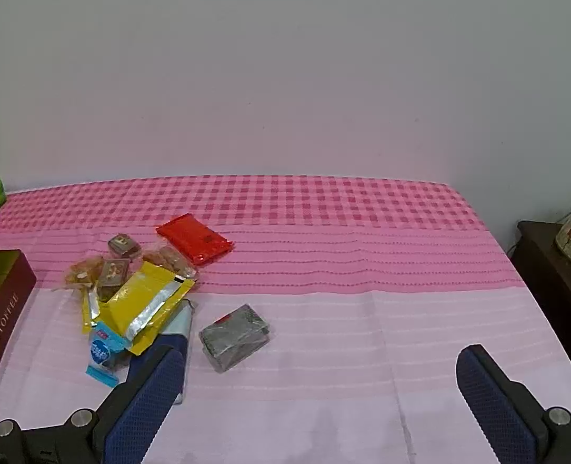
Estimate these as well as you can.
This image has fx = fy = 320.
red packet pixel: 196,238
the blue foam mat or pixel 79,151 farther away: No blue foam mat visible
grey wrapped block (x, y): 235,336
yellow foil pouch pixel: 148,304
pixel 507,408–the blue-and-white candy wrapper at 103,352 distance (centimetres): 31.2
